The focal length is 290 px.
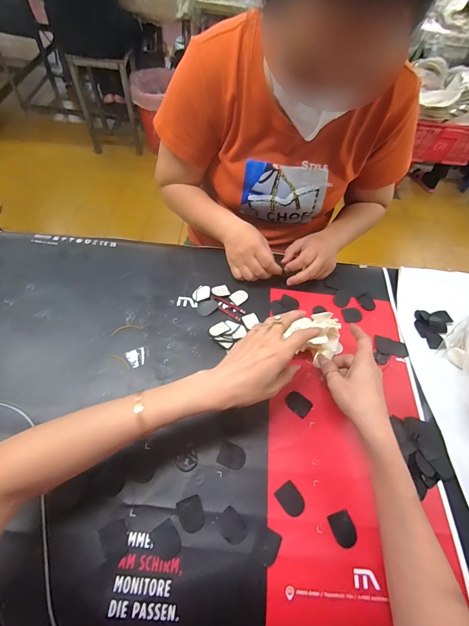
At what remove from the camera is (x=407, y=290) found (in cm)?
53.1

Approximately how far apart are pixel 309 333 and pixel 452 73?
178.8cm

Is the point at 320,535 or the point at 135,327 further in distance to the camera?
the point at 135,327

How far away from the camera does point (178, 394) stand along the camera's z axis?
30.3 cm

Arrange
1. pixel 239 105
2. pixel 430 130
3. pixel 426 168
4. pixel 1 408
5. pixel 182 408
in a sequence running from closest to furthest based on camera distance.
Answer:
pixel 182 408 < pixel 1 408 < pixel 239 105 < pixel 430 130 < pixel 426 168

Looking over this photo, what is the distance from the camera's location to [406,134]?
475 millimetres

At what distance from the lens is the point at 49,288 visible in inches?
18.75

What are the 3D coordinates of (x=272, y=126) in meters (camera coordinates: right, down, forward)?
(0.060, -0.297, 0.459)

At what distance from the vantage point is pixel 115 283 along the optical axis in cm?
49.0

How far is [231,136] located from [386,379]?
1.492ft

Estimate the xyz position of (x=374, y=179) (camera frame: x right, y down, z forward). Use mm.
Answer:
(258, -246, 531)

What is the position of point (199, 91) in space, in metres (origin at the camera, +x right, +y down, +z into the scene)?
(-0.051, -0.323, 0.420)

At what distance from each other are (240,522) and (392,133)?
599 millimetres

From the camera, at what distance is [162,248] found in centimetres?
54.4

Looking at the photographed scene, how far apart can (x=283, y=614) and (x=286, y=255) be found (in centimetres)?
47.0

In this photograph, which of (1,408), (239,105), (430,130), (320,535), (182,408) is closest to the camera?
(182,408)

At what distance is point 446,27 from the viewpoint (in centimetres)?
139.7

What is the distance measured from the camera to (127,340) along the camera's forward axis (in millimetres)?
439

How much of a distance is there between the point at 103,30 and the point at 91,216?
85.1 centimetres

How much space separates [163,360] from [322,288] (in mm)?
306

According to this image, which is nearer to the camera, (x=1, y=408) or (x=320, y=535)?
(x=320, y=535)

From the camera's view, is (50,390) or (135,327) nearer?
(50,390)

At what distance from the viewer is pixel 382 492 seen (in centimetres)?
29.8
